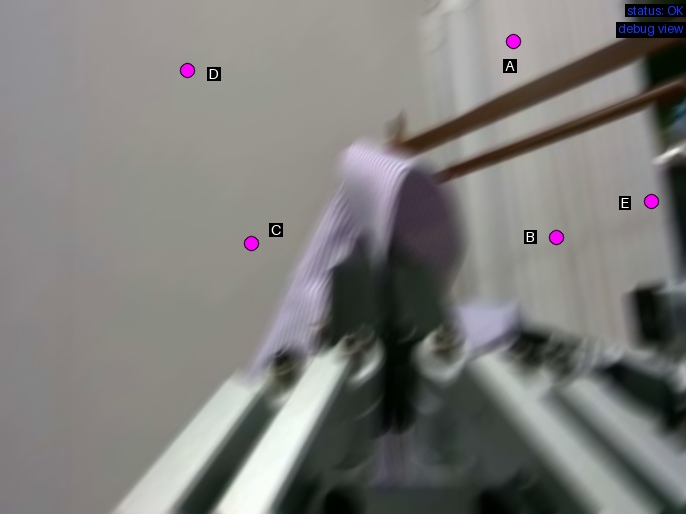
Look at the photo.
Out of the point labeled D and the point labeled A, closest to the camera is the point labeled D.
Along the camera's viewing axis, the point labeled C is 0.674 m out.
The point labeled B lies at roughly 1.224 m from the camera.
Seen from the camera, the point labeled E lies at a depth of 1.111 m.
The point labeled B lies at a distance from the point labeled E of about 0.275 m.
